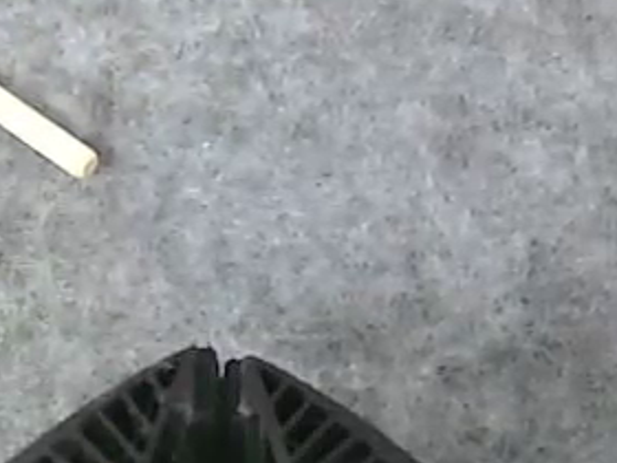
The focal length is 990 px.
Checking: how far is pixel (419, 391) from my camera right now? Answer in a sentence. Pixel (419, 391) is at a depth of 16 centimeters.
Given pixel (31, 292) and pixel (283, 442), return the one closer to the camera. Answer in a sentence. Of pixel (283, 442) and pixel (31, 292), the one nearer the lens is pixel (283, 442).
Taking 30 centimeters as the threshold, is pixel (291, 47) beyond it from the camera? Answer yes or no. No.
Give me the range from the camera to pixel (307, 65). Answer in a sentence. In camera coordinates, pixel (307, 65) has a depth of 18 centimeters.
